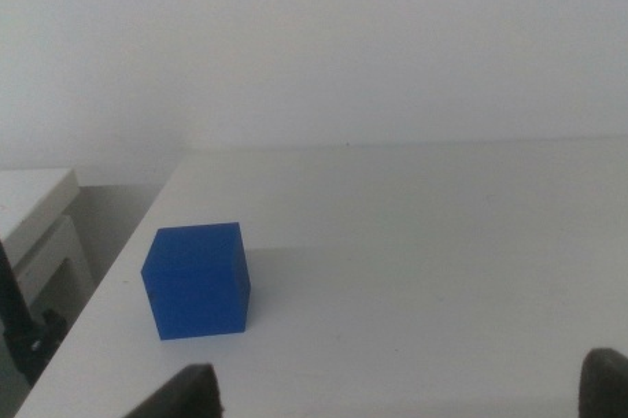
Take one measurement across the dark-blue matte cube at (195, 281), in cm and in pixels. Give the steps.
Actual size ≈ 6.9 cm
Endpoints: (190, 227), (201, 334)
Apparent size = √((201 - 190)² + (334 - 227)²) = 108 px
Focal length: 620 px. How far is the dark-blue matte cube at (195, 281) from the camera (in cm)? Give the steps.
Depth = focal length × actual size / apparent size = 620 × 6.9 / 108 = 39.6 cm
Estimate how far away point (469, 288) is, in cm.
41.6
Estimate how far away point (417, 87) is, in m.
0.600
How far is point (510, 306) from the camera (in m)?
0.398
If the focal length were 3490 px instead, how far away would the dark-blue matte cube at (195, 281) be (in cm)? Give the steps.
Depth = focal length × actual size / apparent size = 3490 × 6.9 / 108 = 223.0 cm
